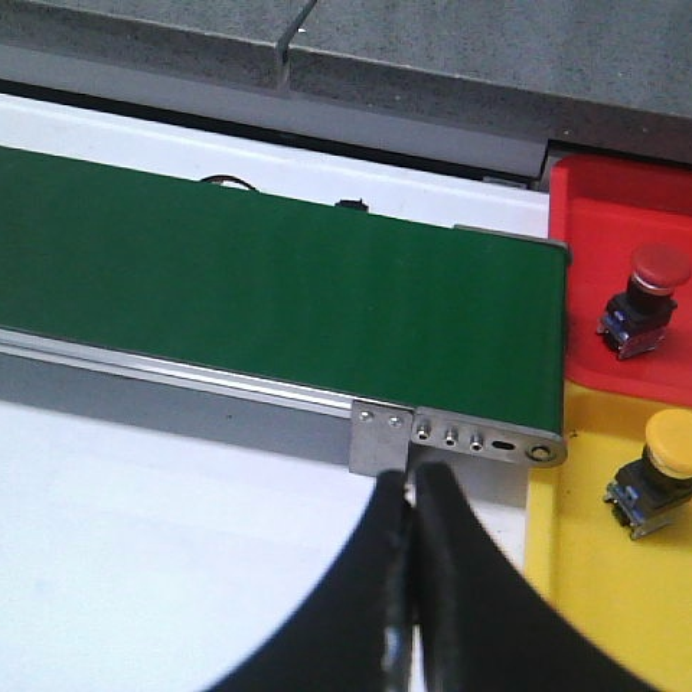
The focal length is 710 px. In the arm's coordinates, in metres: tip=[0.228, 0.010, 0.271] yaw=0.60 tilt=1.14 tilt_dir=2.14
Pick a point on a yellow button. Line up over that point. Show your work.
Yellow button: pixel (682, 443)
Spot straight below the gripper: below the image
Offset right in the image: about 0.143 m
Offset up in the image: about 0.148 m
Image right, in the arm's axes = (cos(yaw), sin(yaw)) = (cos(0.60), sin(0.60)) = (0.825, 0.565)
Image up, in the arm's axes = (-sin(yaw), cos(yaw)) = (-0.565, 0.825)
Move = offset right * image right + offset up * image up = 0.143 * (0.825, 0.565) + 0.148 * (-0.565, 0.825) = (0.034, 0.203) m
Target = tip + move = (0.228, 0.010) + (0.034, 0.203) = (0.262, 0.213) m
Distance to move = sqrt(0.034^2 + 0.203^2) = 0.206 m
Lined up already (within 0.02 m)? 0.206 >= 0.02, so no
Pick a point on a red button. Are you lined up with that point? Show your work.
Red button: pixel (661, 265)
Spot straight below the gripper: below the image
Offset right in the image: about 0.165 m
Offset up in the image: about 0.280 m
Image right, in the arm's axes = (cos(yaw), sin(yaw)) = (cos(0.60), sin(0.60)) = (0.825, 0.565)
Image up, in the arm's axes = (-sin(yaw), cos(yaw)) = (-0.565, 0.825)
Move = offset right * image right + offset up * image up = 0.165 * (0.825, 0.565) + 0.280 * (-0.565, 0.825) = (-0.022, 0.324) m
Target = tip + move = (0.228, 0.010) + (-0.022, 0.324) = (0.206, 0.334) m
Distance to move = sqrt((-0.022)^2 + 0.324^2) = 0.325 m
Lined up (within 0.02 m)? 0.325 >= 0.02, so no
